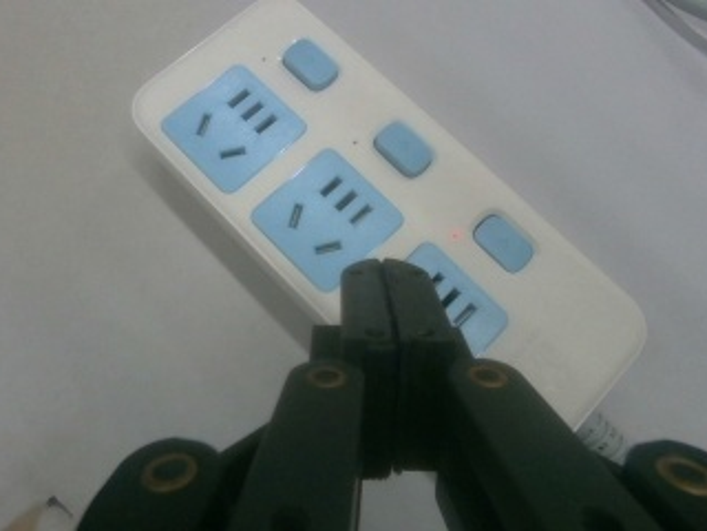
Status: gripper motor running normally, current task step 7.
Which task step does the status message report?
The status message reports task step 7.
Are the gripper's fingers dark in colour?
Yes, they are dark.
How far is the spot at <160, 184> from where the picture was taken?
173mm
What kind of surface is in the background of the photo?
A plain, pale grey-white surface
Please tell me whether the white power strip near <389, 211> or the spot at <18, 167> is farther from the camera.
the spot at <18, 167>
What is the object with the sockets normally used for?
It is used to plug several electrical devices into one power supply.
